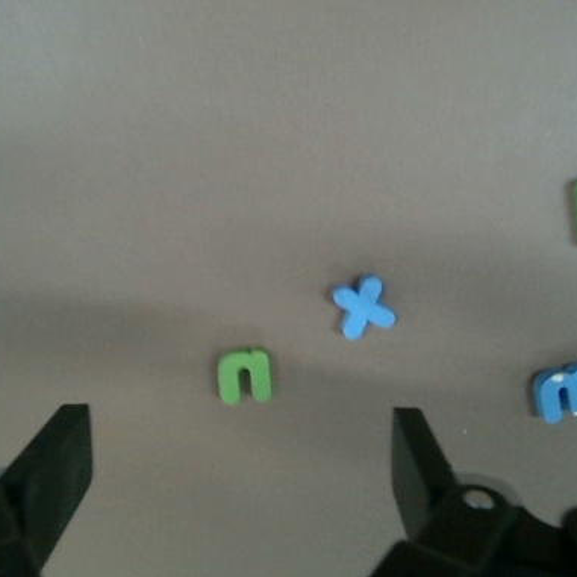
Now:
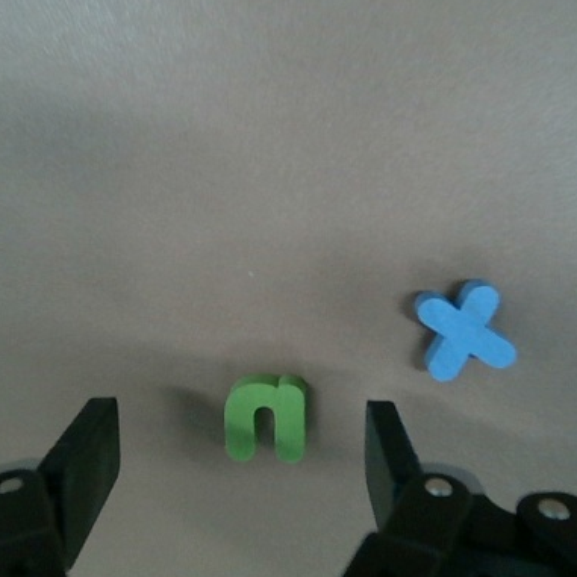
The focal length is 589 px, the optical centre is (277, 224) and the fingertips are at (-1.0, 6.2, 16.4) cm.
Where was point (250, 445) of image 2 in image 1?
[236, 392]
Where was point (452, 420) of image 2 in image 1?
[361, 363]
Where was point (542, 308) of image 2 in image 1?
[409, 287]
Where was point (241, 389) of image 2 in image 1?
[227, 357]
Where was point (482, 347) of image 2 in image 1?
[374, 316]
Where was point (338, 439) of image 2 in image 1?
[292, 382]
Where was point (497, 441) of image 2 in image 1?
[390, 373]
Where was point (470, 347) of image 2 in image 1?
[367, 316]
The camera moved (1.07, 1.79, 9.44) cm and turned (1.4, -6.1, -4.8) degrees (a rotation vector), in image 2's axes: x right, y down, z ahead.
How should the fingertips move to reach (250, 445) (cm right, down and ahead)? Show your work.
Same point in image 1: (236, 392)
Lens distortion: small
Corrected for the turn = (236, 392) rotated by (-1.4, 6.1, 4.8) degrees = (284, 406)
Disparity in y = 406 − 445 = -39 px
Pixels from centre = 406 − 224 = 182 px
Depth = (focal length × move down − pixels from centre × move ahead) / disparity = (589 × 1.79 − 182 × 9.44) / (-39) = (1054.31 − 1718.08) / (-39) = -663.77 / (-39) = 17.0 cm
Right of the camera = (x − centre x) × depth / focal length = (250 − 277) × 17.0 / 589 = -0.8 cm
Down from the camera = (y − centre y) × depth / focal length = (445 − 224) × 17.0 / 589 = 6.4 cm
Offset = (right, down, depth) − fingertips = (-0.8, 6.4, 17.0) − (-1.0, 6.2, 16.4) = (0.2, 0.2, 0.6) cm
Between the fingers? maybe
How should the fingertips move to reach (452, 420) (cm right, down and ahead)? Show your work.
Same point in image 1: (361, 363)
Lens distortion: small
Corrected for the turn = (361, 363) rotated by (-1.4, 6.1, 4.8) degrees = (414, 391)
Disparity in x = 414 − 452 = -38 px
Pixels from centre = 414 − 277 = 137 px
Depth = (focal length × move right − pixels from centre × move ahead) / disparity = (589 × 1.07 − 137 × 9.44) / (-38) = (630.23 − 1293.28) / (-38) = -663.05 / (-38) = 17.4 cm
Right of the camera = (x − centre x) × depth / focal length = (452 − 277) × 17.4 / 589 = 5.2 cm
Down from the camera = (y − centre y) × depth / focal length = (420 − 224) × 17.4 / 589 = 5.8 cm
Offset = (right, down, depth) − fingertips = (5.2, 5.8, 17.4) − (-1.0, 6.2, 16.4) = (6.2, -0.4, 1.0) cm
Between the fingers? no
